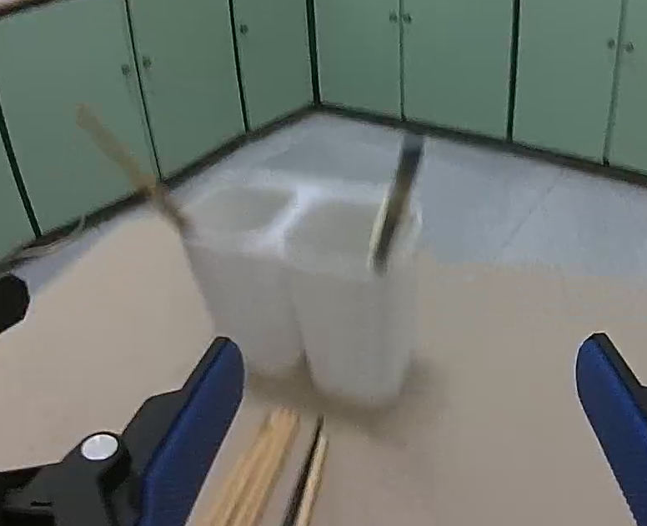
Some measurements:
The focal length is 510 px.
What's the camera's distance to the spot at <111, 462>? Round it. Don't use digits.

eight centimetres

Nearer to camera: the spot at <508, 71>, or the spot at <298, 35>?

the spot at <508, 71>

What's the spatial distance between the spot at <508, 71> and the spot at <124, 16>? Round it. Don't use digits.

one hundred thirty-two centimetres

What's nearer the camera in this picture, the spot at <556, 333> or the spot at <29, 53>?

the spot at <556, 333>

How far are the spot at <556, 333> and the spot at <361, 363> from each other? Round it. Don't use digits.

sixteen centimetres

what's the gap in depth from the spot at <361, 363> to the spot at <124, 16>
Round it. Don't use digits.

one hundred ten centimetres

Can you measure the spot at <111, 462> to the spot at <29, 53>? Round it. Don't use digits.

one hundred fifty-eight centimetres

